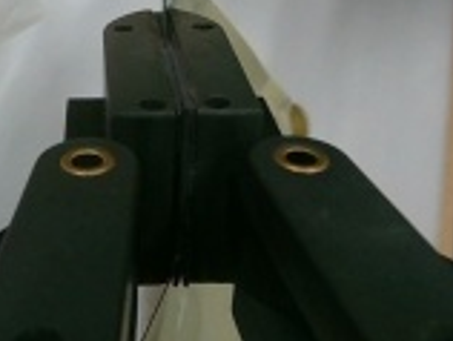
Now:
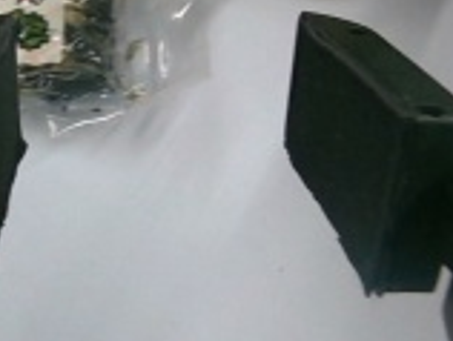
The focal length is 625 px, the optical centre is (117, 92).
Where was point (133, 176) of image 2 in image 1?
out of view
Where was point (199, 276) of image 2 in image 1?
hidden
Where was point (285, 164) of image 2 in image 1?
hidden
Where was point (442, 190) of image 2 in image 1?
on the gripper
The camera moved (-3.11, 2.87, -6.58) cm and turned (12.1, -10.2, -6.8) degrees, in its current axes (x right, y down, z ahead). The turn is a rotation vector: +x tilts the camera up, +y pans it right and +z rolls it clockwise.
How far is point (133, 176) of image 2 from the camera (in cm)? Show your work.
Match in image 1: out of view, so can't triangulate
Estimated depth: about 30.0 cm
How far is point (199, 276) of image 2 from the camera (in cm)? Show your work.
Match in image 1: hidden, so can't triangulate
Estimated depth: about 26.6 cm
